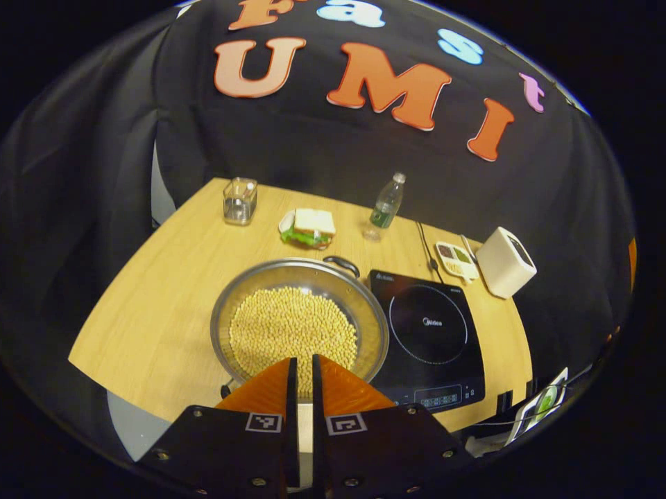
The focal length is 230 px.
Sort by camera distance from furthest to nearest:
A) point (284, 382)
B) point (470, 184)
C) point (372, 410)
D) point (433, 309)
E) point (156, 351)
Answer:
1. point (470, 184)
2. point (433, 309)
3. point (156, 351)
4. point (284, 382)
5. point (372, 410)

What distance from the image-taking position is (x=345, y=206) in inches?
28.41

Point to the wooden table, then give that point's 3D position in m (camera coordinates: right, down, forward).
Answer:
(162, 305), at (-0.303, 0.116, 0.301)

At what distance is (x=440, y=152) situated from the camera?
1.823ft

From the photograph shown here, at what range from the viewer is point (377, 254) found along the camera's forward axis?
1.808 ft

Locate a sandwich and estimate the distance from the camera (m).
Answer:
(310,229), 0.514 m

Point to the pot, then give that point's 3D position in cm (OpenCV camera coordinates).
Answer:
(299, 323), at (-5.1, 13.5, 33.6)

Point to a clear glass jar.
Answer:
(238, 201)

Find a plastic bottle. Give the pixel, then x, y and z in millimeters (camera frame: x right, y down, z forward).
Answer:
(387, 206), at (123, -107, 478)

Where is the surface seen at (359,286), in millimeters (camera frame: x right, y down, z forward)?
(46, 71, 371)

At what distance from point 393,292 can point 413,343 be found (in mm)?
119

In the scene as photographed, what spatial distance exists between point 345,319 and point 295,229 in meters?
0.259

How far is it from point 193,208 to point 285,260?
15.39 inches

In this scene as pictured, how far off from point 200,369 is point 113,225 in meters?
0.685

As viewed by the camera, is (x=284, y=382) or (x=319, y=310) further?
(x=319, y=310)

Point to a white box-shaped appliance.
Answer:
(505,263)

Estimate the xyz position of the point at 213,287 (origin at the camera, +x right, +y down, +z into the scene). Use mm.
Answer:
(-224, 84, 369)

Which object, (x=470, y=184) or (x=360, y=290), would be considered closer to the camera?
(x=360, y=290)

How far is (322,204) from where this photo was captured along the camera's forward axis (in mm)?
706

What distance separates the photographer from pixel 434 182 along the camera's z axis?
0.628 meters

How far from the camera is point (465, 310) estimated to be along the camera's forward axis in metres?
0.403

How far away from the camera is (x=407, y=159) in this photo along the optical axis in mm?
600

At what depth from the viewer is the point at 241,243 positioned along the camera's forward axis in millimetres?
483
